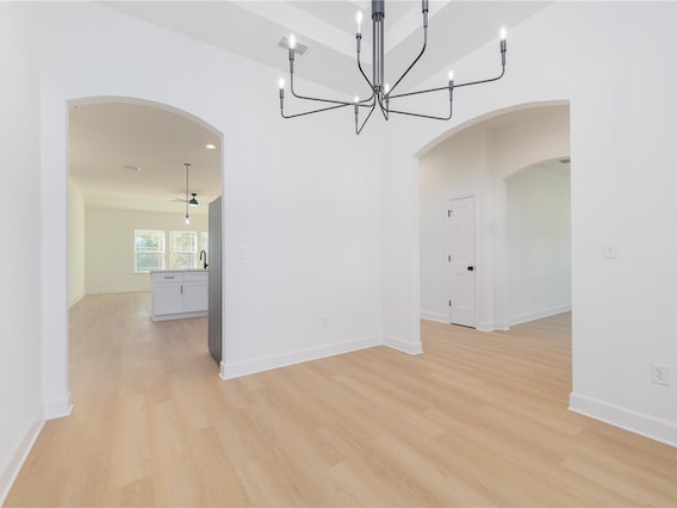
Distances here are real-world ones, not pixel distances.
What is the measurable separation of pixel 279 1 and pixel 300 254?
231 centimetres

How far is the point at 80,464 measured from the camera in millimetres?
1782

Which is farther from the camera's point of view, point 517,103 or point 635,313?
point 517,103

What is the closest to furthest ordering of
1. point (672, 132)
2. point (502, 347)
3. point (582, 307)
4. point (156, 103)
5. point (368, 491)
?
point (368, 491), point (672, 132), point (582, 307), point (156, 103), point (502, 347)

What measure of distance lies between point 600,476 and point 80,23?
454 centimetres

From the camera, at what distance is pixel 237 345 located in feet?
9.99

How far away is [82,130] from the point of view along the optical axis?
4779mm

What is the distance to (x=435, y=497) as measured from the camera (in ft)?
4.72

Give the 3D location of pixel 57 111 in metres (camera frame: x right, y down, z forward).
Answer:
(-2.06, -1.05, 2.40)

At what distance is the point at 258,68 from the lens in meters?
3.25

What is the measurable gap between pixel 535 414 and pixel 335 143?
129 inches

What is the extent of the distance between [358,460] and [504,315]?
4004 mm

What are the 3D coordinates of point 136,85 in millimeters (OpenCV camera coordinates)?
(-1660, -1396, 2651)

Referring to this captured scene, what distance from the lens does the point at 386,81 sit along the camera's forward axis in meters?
3.56

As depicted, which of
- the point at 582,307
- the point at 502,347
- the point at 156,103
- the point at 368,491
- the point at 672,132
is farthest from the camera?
the point at 502,347

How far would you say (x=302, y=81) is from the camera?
11.6ft

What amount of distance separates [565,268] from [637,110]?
204 inches

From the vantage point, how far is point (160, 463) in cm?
177

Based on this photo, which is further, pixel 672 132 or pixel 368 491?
pixel 672 132

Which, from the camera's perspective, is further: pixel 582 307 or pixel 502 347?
pixel 502 347

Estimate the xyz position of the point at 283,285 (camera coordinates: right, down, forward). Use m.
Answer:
(-0.58, 0.34, 3.34)

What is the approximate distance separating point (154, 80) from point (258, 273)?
1897mm

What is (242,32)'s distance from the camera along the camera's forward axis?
9.26ft
